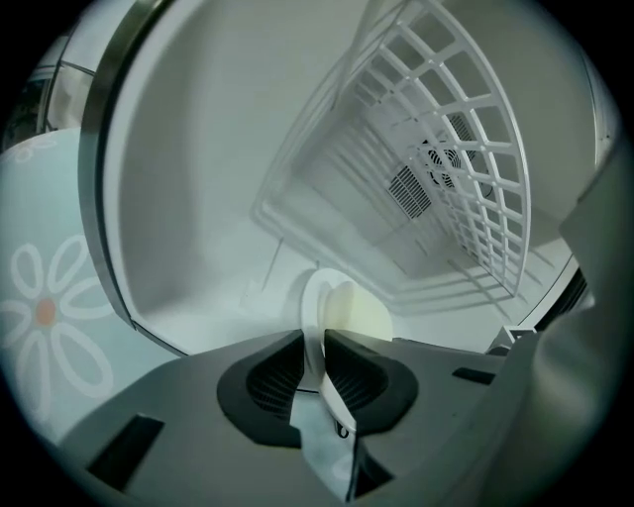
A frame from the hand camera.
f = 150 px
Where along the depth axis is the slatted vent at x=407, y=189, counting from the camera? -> 207 millimeters
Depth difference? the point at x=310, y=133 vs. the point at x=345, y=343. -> 59 millimeters
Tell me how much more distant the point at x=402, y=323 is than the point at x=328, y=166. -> 75 millimeters
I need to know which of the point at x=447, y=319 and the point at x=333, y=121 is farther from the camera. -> the point at x=447, y=319
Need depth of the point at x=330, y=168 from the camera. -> 192 millimeters
